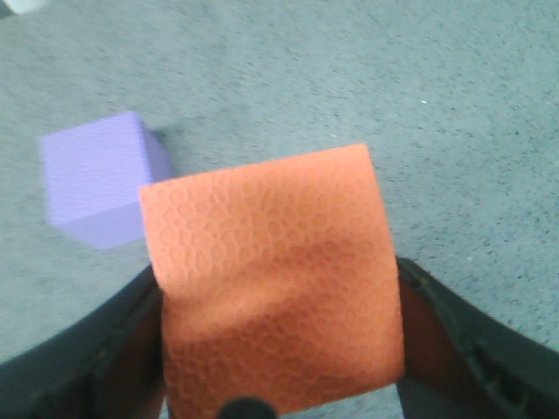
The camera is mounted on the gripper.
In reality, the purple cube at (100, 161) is 80 millimetres wide.
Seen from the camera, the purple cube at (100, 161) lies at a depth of 254 millimetres.
